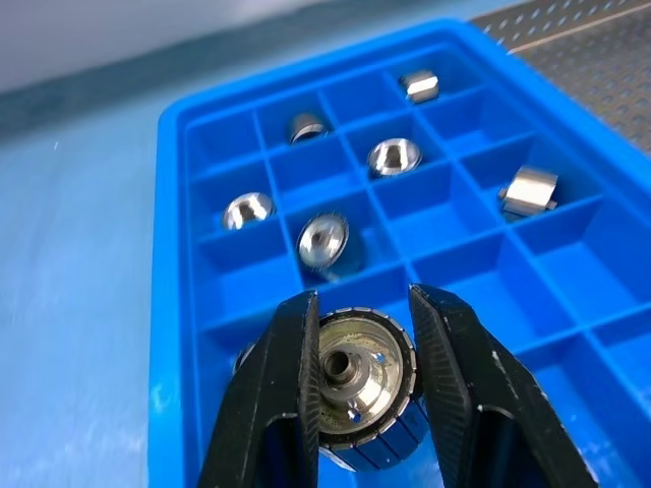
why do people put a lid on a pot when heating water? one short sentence It traps heat so the water boils faster.
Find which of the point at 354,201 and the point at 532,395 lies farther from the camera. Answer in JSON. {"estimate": "point at 354,201"}
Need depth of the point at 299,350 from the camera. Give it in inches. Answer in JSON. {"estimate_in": 2.9}
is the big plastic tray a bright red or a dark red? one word Blue
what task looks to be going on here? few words Sorting small metal parts into compartments
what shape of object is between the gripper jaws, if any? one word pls Cylinder
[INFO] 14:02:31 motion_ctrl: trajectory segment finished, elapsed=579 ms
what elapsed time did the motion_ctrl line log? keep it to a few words 579 ms
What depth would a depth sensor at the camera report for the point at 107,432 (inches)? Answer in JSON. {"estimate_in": 8.5}
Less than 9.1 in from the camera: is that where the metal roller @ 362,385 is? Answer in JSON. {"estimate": true}
